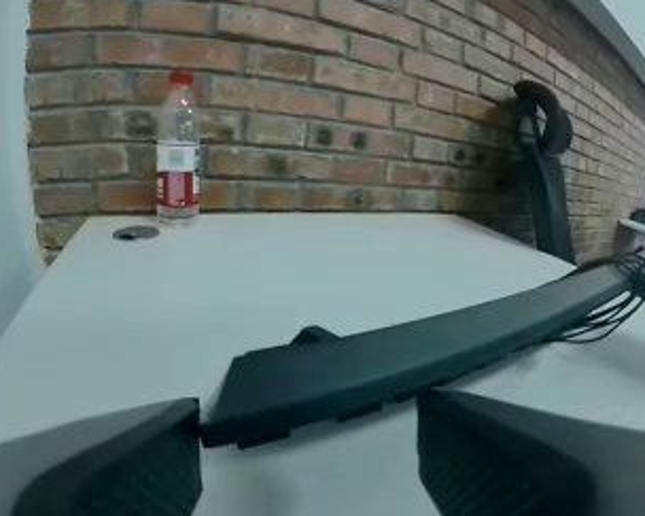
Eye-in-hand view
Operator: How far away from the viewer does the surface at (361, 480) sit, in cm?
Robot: 14.9
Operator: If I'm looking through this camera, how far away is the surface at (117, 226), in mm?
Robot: 426
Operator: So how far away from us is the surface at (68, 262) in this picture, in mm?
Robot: 309
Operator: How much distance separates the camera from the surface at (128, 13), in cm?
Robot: 36.0
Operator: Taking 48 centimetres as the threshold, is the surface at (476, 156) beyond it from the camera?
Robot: Yes
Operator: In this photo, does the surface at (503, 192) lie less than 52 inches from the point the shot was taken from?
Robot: Yes
